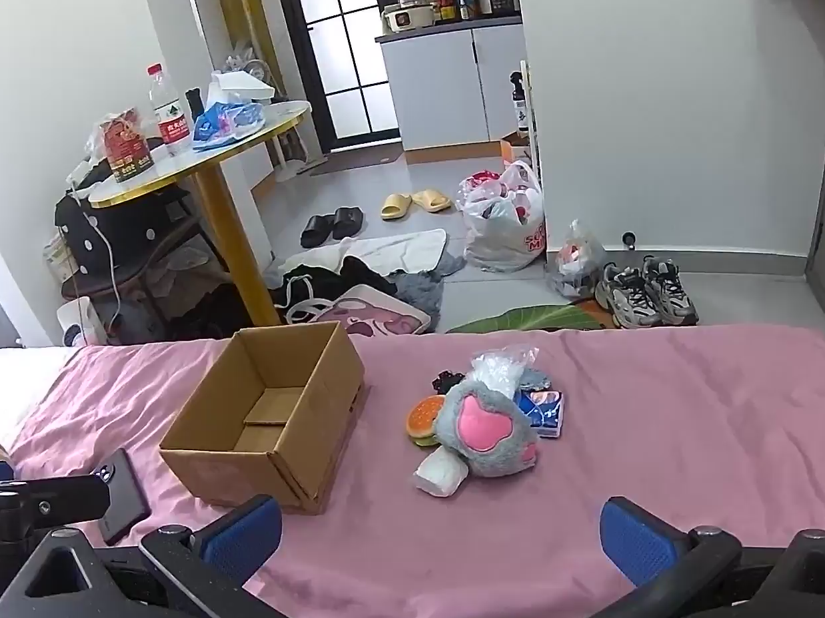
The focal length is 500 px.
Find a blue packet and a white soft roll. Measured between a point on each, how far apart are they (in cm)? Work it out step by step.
Blue packet: at (543, 411), depth: about 48.3 cm
White soft roll: at (440, 473), depth: about 44.1 cm
Difference across the image: about 11.4 cm
Depth difference = 48.3 - 44.1 = 4.2 cm
Total distance = sqrt(difference across the image^2 + depth difference^2) = sqrt(11.4^2 + 4.2^2) = 12.1 cm
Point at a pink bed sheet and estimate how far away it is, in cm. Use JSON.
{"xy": [691, 440], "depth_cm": 43.0}
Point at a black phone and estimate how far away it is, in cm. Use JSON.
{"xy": [121, 496], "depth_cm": 51.8}
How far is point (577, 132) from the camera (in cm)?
121.3
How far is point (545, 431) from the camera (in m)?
0.474
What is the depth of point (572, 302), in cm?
138.3
